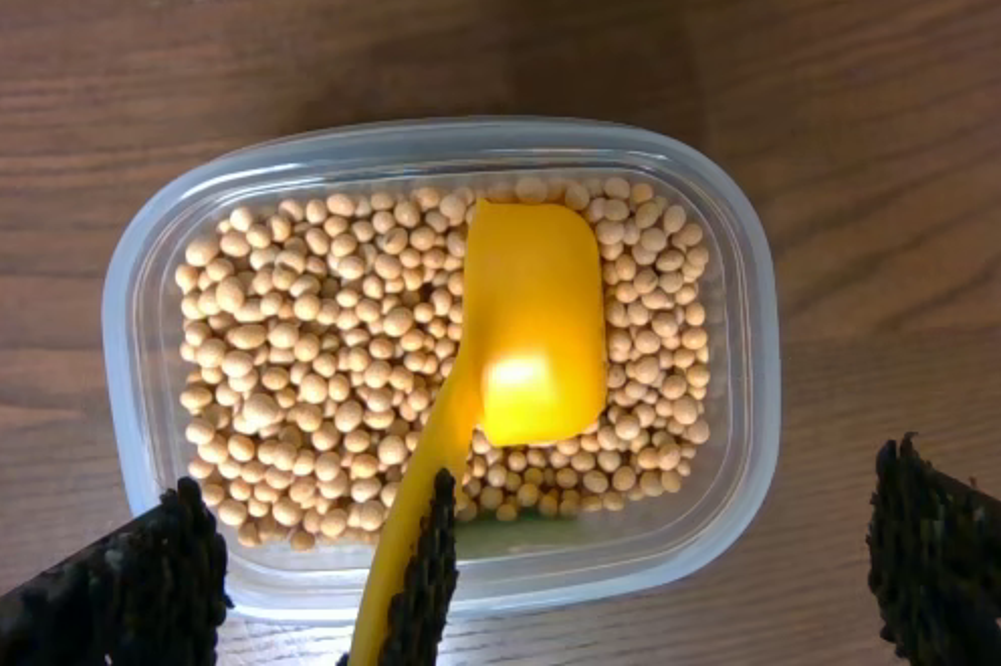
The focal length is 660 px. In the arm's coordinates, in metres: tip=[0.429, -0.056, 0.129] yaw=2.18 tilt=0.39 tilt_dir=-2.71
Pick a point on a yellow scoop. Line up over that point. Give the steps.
Yellow scoop: pixel (525, 380)
Where the gripper would land: (508, 433)
Gap right in the picture ~ 0.004 m
Gap up in the picture ~ 0.014 m
Picture right, in the arm's axes = (cos(yaw), sin(yaw)) = (cos(2.18), sin(2.18)) = (-0.572, 0.820)
Picture up, in the arm's axes = (-sin(yaw), cos(yaw)) = (-0.820, -0.572)
Move = gap right * picture right + gap up * picture up = 0.004 * (-0.572, 0.820) + 0.014 * (-0.820, -0.572) = (-0.014, -0.005) m
Target = tip + move = (0.429, -0.056) + (-0.014, -0.005) = (0.415, -0.061) m
Length of the move = sqrt((-0.014)**2 + (-0.005)**2) = 0.015 m
Lined up already (within 0.02 m)? 0.015 < 0.02, so yes
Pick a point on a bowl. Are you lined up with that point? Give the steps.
Bowl: pixel (539, 564)
Where the gripper would land: (508, 433)
Gap right in the picture ~ 0.008 m
Gap up in the picture ~ -0.035 m
Picture right, in the arm's axes = (cos(yaw), sin(yaw)) = (cos(2.18), sin(2.18)) = (-0.572, 0.820)
Picture up, in the arm's axes = (-sin(yaw), cos(yaw)) = (-0.820, -0.572)
Move = gap right * picture right + gap up * picture up = 0.008 * (-0.572, 0.820) + (-0.035) * (-0.820, -0.572) = (0.024, 0.027) m
Target = tip + move = (0.429, -0.056) + (0.024, 0.027) = (0.453, -0.029) m
Length of the move = sqrt(0.024**2 + 0.027**2) = 0.036 m
Lined up (within 0.02 m)? 0.036 >= 0.02, so no
